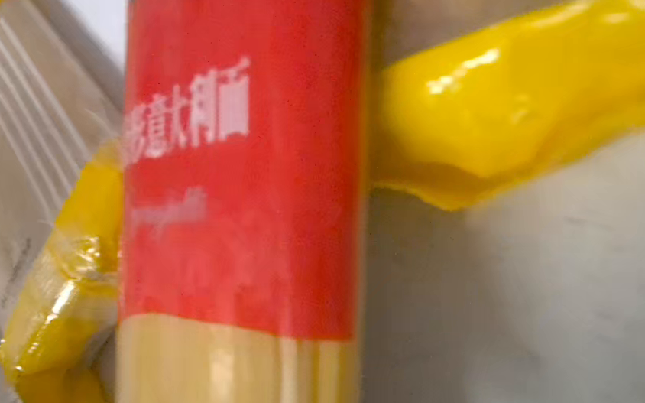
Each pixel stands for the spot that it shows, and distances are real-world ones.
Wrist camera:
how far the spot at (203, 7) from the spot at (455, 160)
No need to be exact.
53 mm

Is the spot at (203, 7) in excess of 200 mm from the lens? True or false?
false

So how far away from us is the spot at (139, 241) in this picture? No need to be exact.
112 mm

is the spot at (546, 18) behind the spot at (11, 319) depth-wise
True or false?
false

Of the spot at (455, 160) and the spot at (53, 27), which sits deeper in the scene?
the spot at (53, 27)

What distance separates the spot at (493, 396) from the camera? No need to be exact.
91 mm

